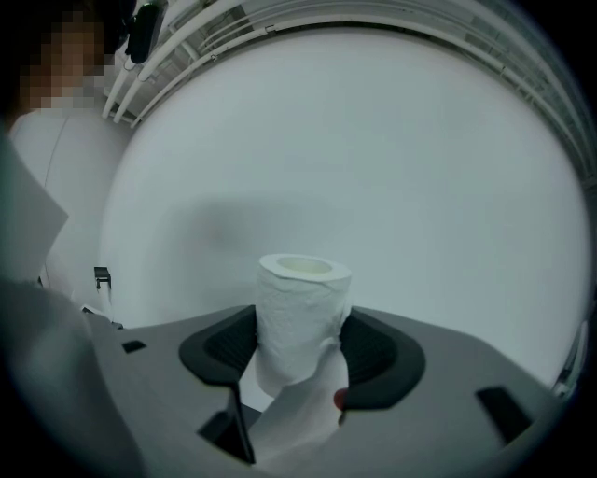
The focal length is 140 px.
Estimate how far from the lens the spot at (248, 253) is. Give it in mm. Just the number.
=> 203
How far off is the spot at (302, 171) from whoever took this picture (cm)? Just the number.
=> 20.1
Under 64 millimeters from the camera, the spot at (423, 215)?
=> No.
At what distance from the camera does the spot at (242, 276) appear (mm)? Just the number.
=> 200
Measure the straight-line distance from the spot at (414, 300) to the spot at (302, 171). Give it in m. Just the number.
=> 0.243
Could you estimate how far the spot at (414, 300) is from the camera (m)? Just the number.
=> 0.149
